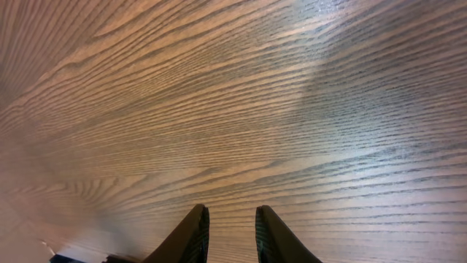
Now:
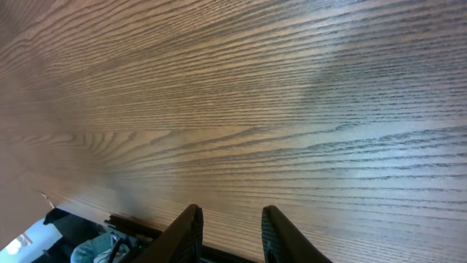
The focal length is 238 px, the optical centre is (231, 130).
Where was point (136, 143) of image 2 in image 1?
[120, 187]
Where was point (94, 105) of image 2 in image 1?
[81, 157]
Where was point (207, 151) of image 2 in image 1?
[179, 190]
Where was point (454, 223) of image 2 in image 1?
[377, 234]
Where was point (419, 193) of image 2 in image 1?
[346, 212]
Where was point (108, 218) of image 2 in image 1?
[105, 260]
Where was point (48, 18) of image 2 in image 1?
[36, 89]
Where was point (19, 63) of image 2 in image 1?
[13, 125]
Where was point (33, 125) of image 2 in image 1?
[29, 177]
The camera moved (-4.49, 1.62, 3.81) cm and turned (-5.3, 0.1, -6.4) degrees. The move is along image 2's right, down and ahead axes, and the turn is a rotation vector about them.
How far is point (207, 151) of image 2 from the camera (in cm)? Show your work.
Match in image 1: (179, 190)
Lens distortion: small
Corrected for the turn = (179, 190) rotated by (5.3, -0.1, 6.4) degrees = (174, 161)
Parallax in x = 174 - 207 = -33 px
Pixels from centre = 174 - 231 = -57 px
Depth = (focal length · move right - pixels from centre · move ahead) / parallax = (238 · (-4.49) - (-57) · 3.81) / (-33) = (-1068.62 - (-217.17)) / (-33) = -851.45 / (-33) = 25.8 cm
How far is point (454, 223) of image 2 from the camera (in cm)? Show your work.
Match in image 1: (377, 234)
Lens distortion: small
Corrected for the turn = (377, 234) rotated by (5.3, -0.1, 6.4) degrees = (360, 223)
Parallax in x = 360 - 454 = -94 px
Pixels from centre = 360 - 231 = 129 px
Depth = (focal length · move right - pixels from centre · move ahead) / parallax = (238 · (-4.49) - 129 · 3.81) / (-94) = (-1068.62 - 491.49) / (-94) = -1560.11 / (-94) = 16.6 cm
